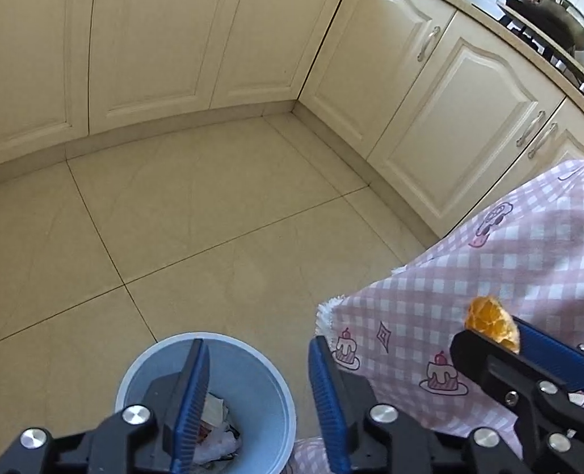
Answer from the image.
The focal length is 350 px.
Depth-wise, of pixel [121, 180] and pixel [484, 327], the nearer is pixel [484, 327].
Depth-wise, of pixel [512, 242] and pixel [364, 259], the nearer is pixel [512, 242].
Depth-wise, of pixel [296, 247] and pixel [196, 406], the nearer is pixel [196, 406].
From where the picture was taken, pixel [328, 26] is about 45.1 inches away.
Measured point to point, pixel [296, 247] and pixel [328, 26] are 33.4 inches apart.
